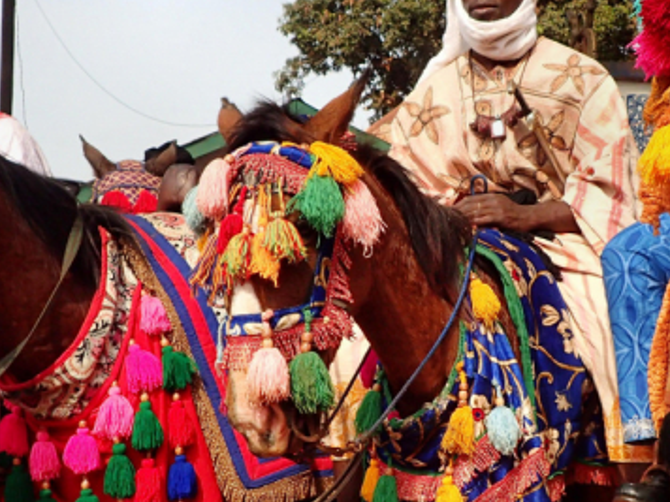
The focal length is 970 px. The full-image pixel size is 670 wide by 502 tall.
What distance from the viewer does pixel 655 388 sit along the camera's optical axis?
3.05 m

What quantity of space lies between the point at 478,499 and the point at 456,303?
0.65 meters

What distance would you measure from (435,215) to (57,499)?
1.58 m

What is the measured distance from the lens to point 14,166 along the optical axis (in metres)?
3.38

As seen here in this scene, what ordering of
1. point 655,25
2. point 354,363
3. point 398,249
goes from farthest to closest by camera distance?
point 354,363 → point 398,249 → point 655,25

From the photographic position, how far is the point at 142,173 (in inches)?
202

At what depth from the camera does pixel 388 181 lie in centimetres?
318

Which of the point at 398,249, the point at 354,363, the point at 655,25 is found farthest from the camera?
the point at 354,363

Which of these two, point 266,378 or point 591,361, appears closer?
point 266,378

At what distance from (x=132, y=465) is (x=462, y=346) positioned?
115 centimetres

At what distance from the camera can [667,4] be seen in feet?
7.65

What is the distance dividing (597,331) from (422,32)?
15.1 metres

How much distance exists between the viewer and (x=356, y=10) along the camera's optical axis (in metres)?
19.0

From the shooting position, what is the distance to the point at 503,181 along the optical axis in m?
4.28

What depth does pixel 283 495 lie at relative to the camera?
133 inches

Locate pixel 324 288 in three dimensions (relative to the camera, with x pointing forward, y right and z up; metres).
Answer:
(2.85, -0.03, -0.11)

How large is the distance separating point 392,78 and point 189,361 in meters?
14.9

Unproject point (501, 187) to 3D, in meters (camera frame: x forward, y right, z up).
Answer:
(4.26, 0.74, 0.28)

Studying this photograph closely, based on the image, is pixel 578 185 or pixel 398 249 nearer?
pixel 398 249

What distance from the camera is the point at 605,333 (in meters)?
3.70

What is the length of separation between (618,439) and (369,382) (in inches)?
37.7

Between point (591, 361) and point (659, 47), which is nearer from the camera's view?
point (659, 47)

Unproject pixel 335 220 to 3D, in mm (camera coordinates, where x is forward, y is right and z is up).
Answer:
(2786, 7, 82)
